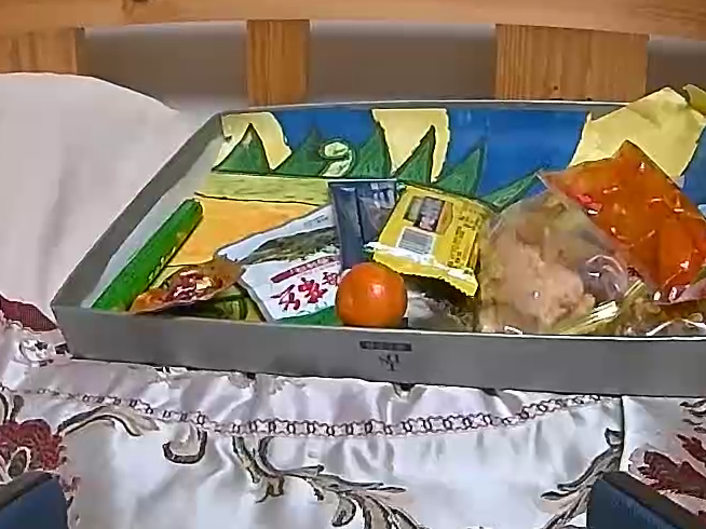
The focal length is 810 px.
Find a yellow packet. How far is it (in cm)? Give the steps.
Location: (431, 232)
Endpoints: (386, 219), (478, 250)
Apparent size = √((478 − 386)² + (250 − 219)²) = 97 px
Real size ≈ 4.9 cm
Depth = focal length × real size ÷ apparent size = 810 × 4.9 ÷ 97 = 40.9 cm
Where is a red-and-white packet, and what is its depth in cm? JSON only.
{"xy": [300, 290], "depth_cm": 42.2}
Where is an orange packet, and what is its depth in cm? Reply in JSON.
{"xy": [642, 214], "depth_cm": 34.9}
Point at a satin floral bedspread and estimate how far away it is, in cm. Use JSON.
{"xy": [318, 468], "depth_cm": 32.4}
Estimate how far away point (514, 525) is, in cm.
28.0
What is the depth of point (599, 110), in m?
0.512
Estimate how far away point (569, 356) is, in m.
0.335
